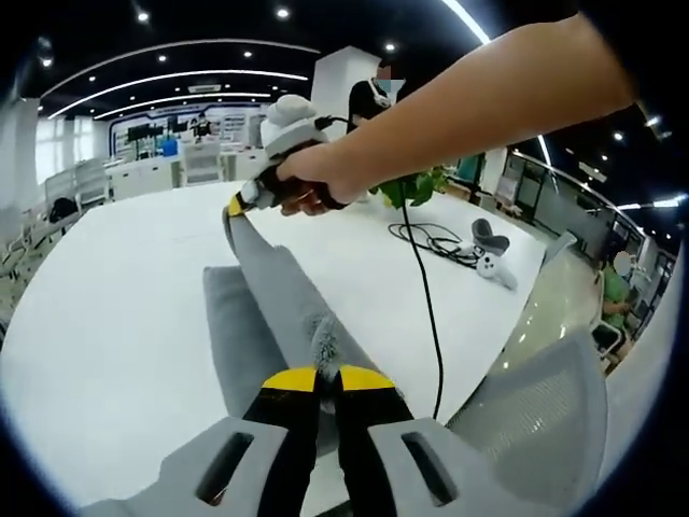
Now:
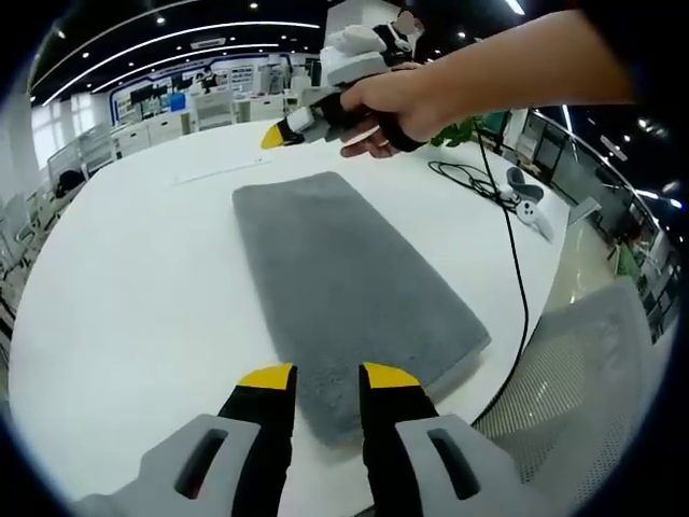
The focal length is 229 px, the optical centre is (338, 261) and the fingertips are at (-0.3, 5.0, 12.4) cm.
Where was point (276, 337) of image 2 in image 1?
[227, 398]
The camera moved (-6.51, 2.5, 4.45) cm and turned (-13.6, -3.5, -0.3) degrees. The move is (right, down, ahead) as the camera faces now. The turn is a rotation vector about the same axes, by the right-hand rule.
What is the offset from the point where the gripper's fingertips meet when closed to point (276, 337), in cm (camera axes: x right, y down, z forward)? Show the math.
Match in image 1: (227, 398)
Lens distortion: too large to triangulate
Depth ≈ 18.6 cm
Right of the camera ≈ -5.4 cm
Down from the camera ≈ 6.6 cm
From the fingertips = (right, down, depth) - fingertips = (-5.4, 6.6, 18.6) - (-0.3, 5.0, 12.4) = (-5.1, 1.6, 6.2) cm
Between the fingers? no
